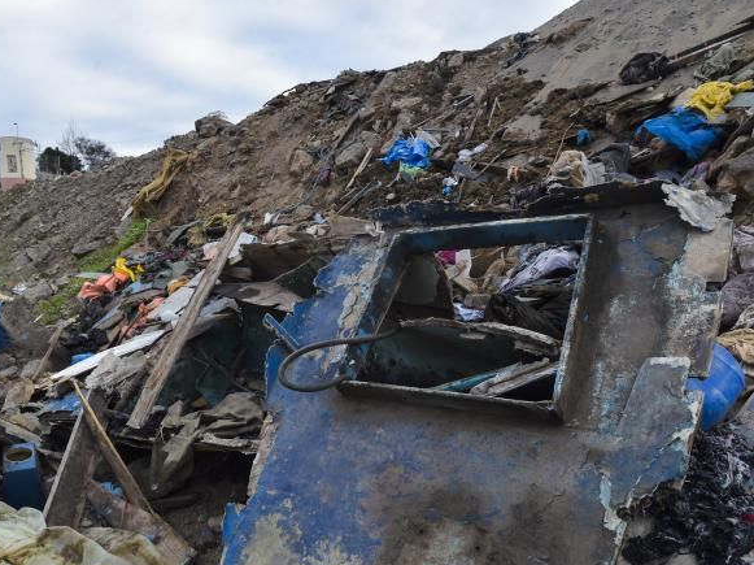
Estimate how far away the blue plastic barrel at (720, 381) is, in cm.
240.0
